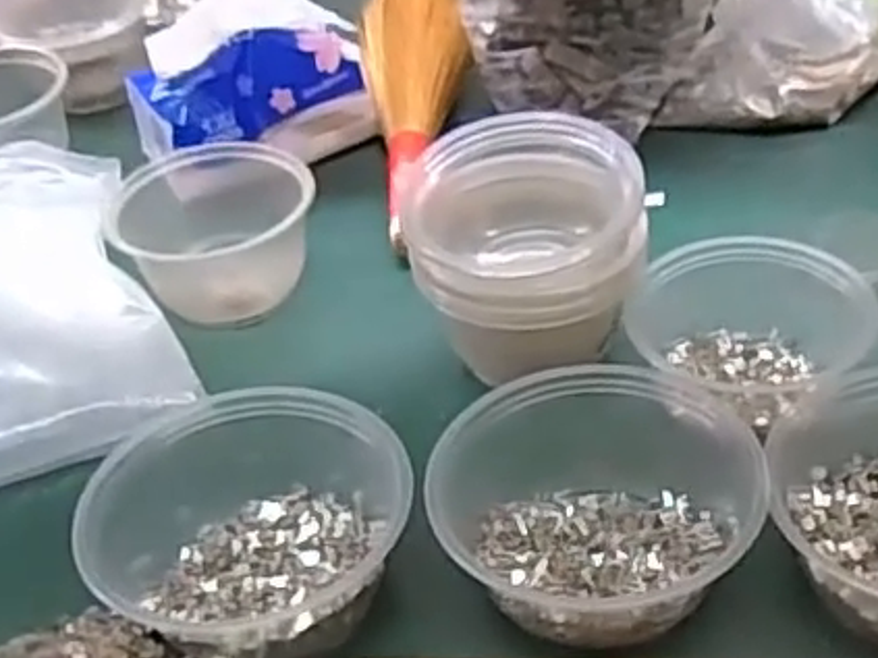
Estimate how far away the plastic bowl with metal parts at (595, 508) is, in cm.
49.7
